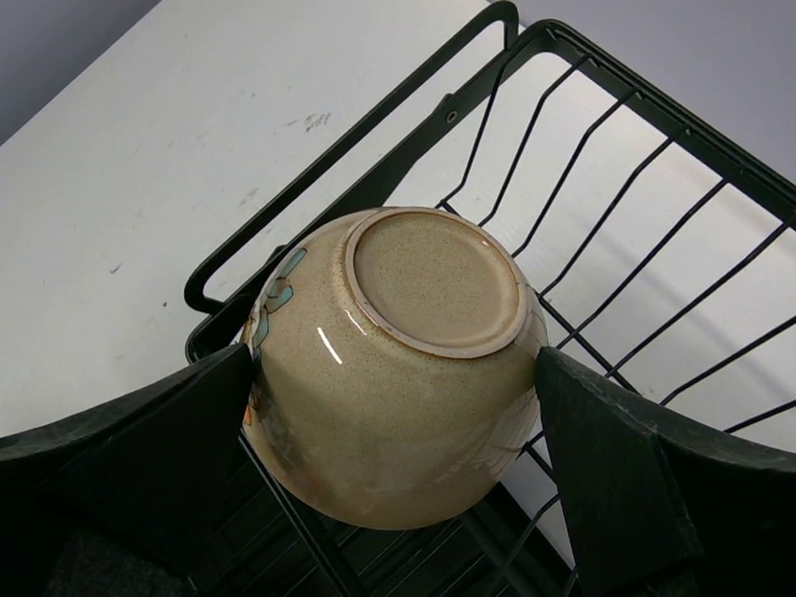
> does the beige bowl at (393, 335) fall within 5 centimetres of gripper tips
Yes.
